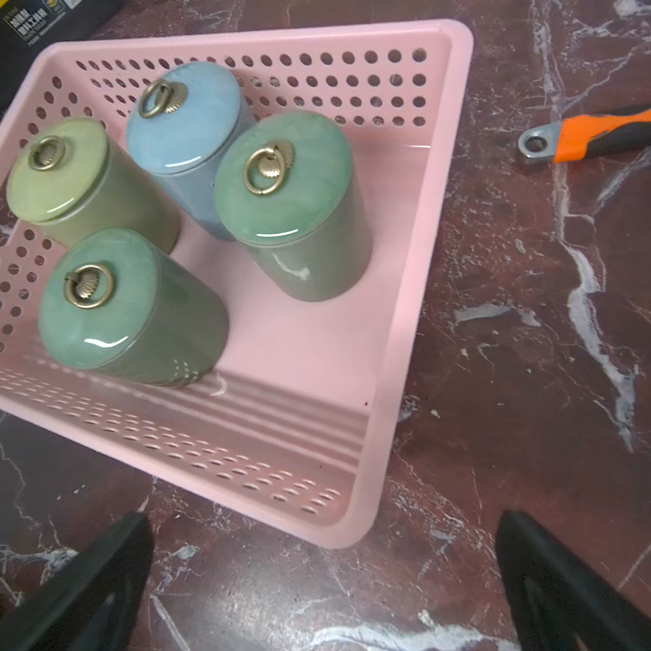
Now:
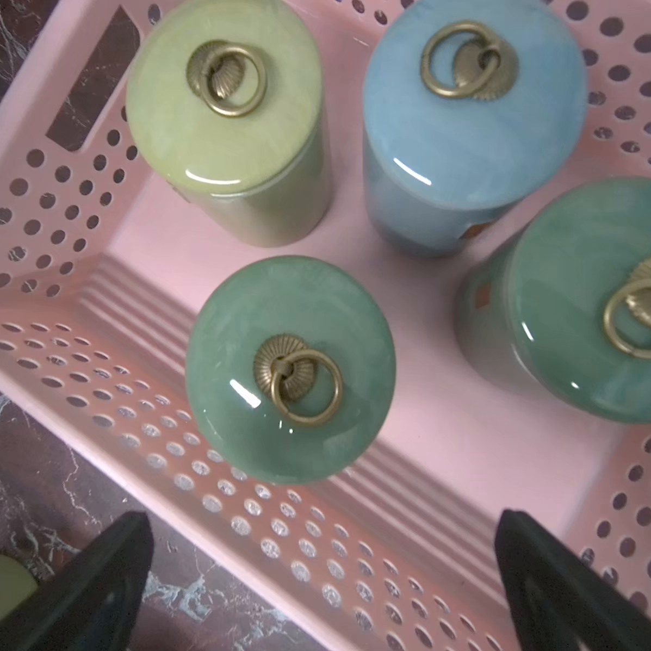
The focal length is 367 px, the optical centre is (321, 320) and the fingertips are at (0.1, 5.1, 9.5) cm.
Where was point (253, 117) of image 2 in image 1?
[61, 167]
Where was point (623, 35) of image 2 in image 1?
[274, 61]
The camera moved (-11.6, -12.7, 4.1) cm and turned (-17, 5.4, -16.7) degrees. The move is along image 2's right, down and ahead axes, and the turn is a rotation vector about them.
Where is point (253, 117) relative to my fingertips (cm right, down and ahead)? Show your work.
In image 1: (61, 167)
Lens distortion: small
Corrected for the turn = (61, 167) rotated by (17, -5.4, 16.7) degrees = (24, -111)
Shift in x = 24 - 253 = -229 px
Pixels from centre = 24 - 321 = -297 px
Depth = (focal length × move right - pixels from centre × move ahead) / shift = (367 × (-11.6) - (-297) × 4.1) / (-229) = (-4257.2 - (-1217.7)) / (-229) = -3039.5 / (-229) = 13.3 cm
Right of the camera ≈ -2.5 cm
Down from the camera ≈ -6.9 cm
From the fingertips = (right, down, depth) - fingertips = (-2.5, -6.9, 13.3) - (0.1, 5.1, 9.5) = (-2.6, -12.0, 3.8) cm
Between the fingers? no
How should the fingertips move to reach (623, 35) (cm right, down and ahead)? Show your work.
In image 1: (274, 61)
Lens distortion: small
Corrected for the turn = (274, 61) rotated by (17, -5.4, 16.7) degrees = (340, -166)
Shift in x = 340 - 623 = -283 px
Pixels from centre = 340 - 321 = 19 px
Depth = (focal length × move right - pixels from centre × move ahead) / shift = (367 × (-11.6) - 19 × 4.1) / (-283) = (-4257.2 - 77.9) / (-283) = -4335.1 / (-283) = 15.3 cm
Right of the camera ≈ 12.7 cm
Down from the camera ≈ -11.1 cm
From the fingertips = (right, down, depth) - fingertips = (12.7, -11.1, 15.3) - (0.1, 5.1, 9.5) = (12.6, -16.2, 5.8) cm
Between the fingers? no
